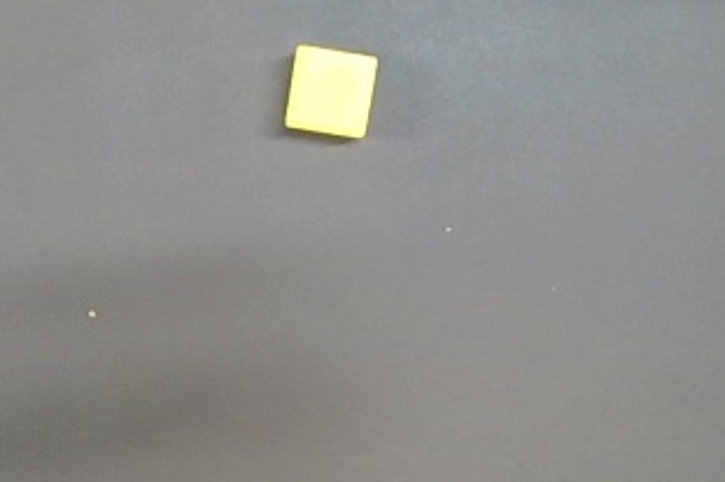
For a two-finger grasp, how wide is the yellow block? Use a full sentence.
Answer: The yellow block is roughly 49 mm across.
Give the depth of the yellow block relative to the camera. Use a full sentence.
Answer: The estimated depth of the yellow block from the camera is 547 mm.
